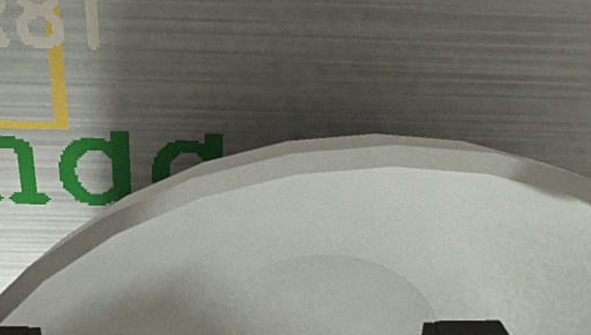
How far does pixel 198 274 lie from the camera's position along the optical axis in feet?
0.491

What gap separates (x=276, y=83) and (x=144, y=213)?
0.194ft

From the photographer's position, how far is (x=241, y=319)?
0.157m

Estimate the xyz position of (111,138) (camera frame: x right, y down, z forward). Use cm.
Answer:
(-3.9, -0.6, 14.1)

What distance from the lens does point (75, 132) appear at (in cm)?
14.0

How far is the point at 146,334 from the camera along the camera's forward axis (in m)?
0.153

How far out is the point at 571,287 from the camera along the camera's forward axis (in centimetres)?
14.0

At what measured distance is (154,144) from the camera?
14.3cm

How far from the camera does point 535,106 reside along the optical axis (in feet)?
0.482

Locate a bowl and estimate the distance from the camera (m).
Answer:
(348, 295), 0.157 m

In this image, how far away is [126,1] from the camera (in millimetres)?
131

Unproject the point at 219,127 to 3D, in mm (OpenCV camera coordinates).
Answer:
(-16, -8, 143)
